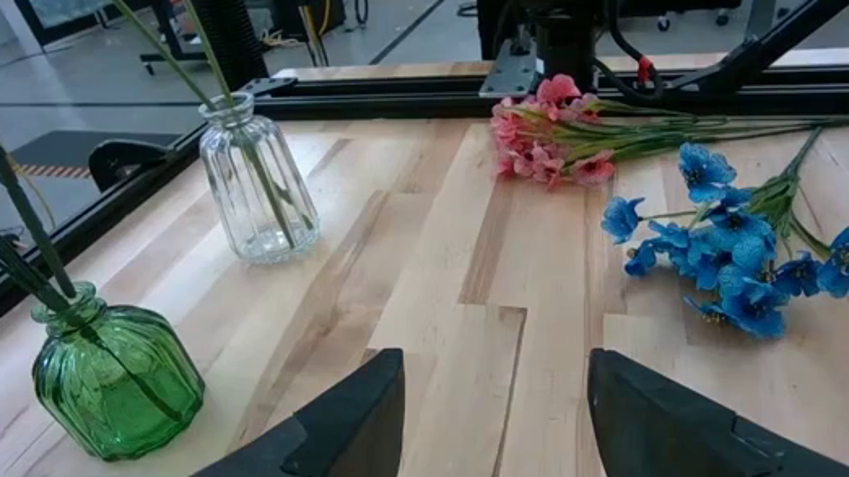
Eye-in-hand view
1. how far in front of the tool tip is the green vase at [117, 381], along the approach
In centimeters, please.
Looks like 11.5 cm.
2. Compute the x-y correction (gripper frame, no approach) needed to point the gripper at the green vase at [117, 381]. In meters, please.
The gripper should go 0.165 m left and 0.073 m down.
